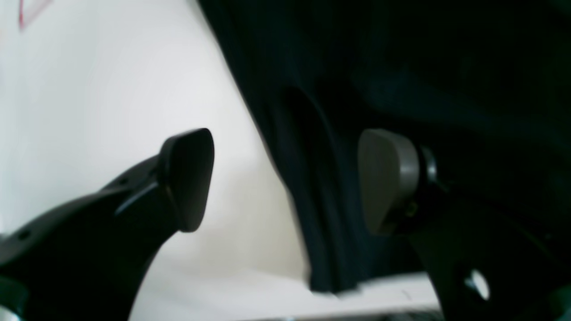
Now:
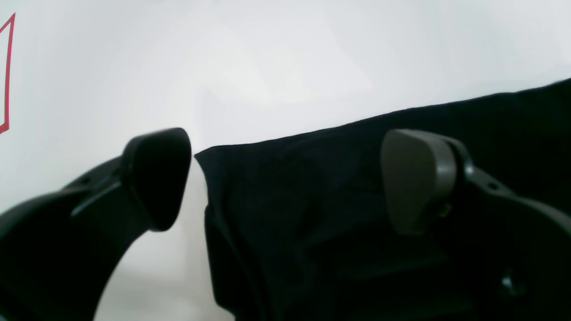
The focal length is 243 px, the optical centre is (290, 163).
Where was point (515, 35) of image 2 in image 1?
out of view
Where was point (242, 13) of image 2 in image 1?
out of view
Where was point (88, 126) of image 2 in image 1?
out of view
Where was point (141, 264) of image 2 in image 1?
[167, 82]
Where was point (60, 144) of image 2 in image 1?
out of view
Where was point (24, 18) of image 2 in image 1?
out of view
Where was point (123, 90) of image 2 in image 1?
out of view
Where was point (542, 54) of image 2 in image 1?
out of view
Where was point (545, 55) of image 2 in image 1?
out of view
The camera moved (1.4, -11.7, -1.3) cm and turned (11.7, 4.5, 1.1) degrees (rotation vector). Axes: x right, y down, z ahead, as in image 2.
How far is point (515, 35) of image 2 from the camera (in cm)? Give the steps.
In image 1: out of view, so can't triangulate
Depth by eye ≈ 16.0 cm
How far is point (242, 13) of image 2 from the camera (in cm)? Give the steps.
In image 1: out of view, so can't triangulate
Depth by eye ≈ 21.3 cm
